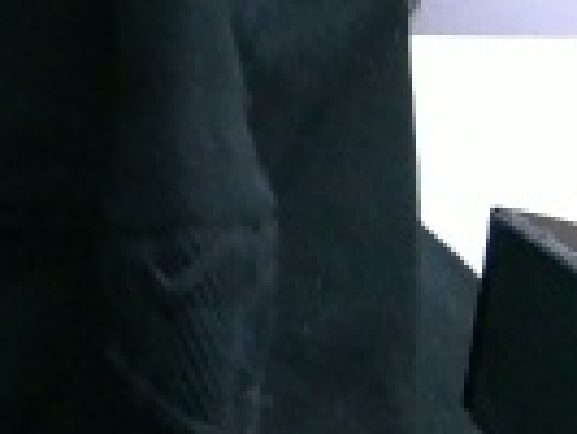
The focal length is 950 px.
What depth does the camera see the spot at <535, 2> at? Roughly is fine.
1982 millimetres.
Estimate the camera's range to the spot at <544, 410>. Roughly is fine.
100 millimetres.
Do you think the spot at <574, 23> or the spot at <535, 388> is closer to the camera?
The spot at <535, 388>.
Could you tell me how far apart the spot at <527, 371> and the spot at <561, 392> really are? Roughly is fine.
6 millimetres.
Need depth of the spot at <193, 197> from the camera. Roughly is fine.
75 millimetres.
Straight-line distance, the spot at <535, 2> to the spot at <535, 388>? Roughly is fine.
1979 millimetres.
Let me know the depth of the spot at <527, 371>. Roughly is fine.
103 millimetres.
